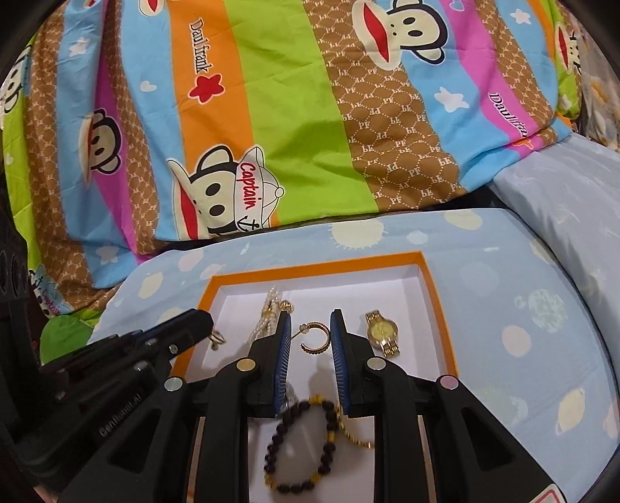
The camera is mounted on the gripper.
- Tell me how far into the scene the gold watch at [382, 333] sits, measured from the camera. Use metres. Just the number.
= 0.167
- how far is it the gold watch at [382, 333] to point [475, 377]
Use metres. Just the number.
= 0.082
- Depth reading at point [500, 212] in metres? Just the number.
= 0.244
